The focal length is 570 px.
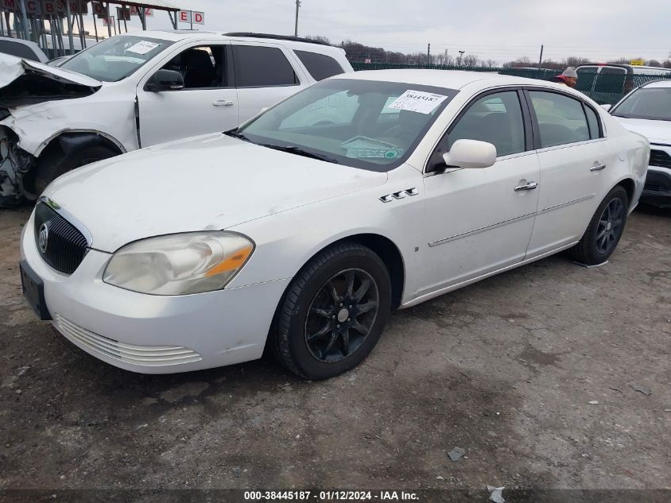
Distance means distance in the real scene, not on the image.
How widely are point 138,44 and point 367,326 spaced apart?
429 centimetres

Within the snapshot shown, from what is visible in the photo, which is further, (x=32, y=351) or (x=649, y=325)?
(x=649, y=325)

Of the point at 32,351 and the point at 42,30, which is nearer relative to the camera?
the point at 32,351

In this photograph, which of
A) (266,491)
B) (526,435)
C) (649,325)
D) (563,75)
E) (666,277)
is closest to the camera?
(266,491)

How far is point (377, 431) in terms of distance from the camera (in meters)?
2.67

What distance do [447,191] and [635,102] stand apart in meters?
6.06

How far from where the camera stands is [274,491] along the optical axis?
2273 millimetres

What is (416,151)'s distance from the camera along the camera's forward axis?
3.25 m

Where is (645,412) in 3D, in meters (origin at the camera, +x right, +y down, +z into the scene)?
(1.62, 0.84, 2.97)

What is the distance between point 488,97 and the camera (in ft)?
12.2

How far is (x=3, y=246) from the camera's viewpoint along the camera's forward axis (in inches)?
182

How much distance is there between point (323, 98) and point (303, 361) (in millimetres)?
1981

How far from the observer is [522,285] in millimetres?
4579

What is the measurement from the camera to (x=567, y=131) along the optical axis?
4345 mm

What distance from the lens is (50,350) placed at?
314cm

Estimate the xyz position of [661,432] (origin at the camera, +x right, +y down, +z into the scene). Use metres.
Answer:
(1.61, 0.89, 2.81)

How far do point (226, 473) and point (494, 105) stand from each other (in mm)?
2806

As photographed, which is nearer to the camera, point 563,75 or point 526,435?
point 526,435

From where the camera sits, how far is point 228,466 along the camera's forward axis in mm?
2377

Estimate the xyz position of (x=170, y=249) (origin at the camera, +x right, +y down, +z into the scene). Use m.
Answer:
(-0.71, -0.01, 2.44)

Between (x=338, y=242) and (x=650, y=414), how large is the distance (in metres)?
1.86

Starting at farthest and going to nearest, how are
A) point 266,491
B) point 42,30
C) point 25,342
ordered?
point 42,30
point 25,342
point 266,491

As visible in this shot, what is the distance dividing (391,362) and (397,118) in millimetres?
1489
